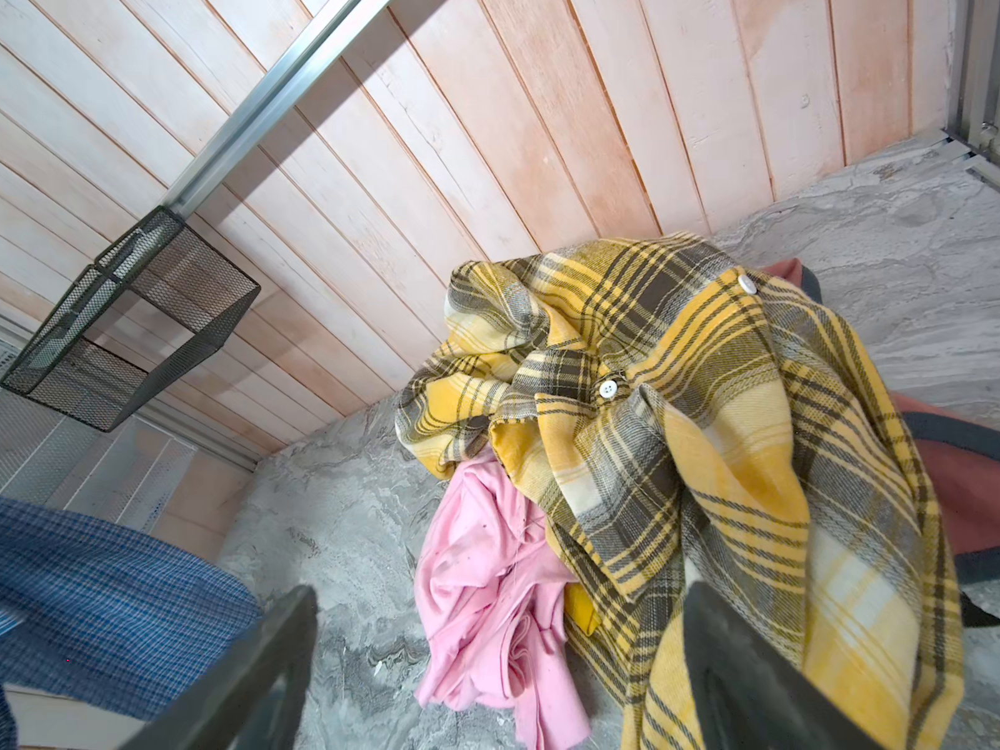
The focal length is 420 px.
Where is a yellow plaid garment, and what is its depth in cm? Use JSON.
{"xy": [741, 475], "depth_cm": 20.7}
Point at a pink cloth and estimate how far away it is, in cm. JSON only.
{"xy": [491, 576], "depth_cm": 32.0}
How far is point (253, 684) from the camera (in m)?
0.06
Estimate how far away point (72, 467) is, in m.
0.63
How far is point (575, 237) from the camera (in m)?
0.53
